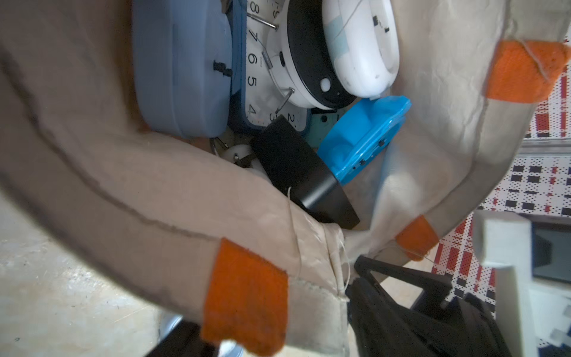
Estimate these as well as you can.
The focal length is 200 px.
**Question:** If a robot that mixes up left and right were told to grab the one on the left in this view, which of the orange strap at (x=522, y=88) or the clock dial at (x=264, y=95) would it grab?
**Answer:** the orange strap

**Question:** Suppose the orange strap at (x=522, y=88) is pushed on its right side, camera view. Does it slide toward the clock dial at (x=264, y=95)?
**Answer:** yes

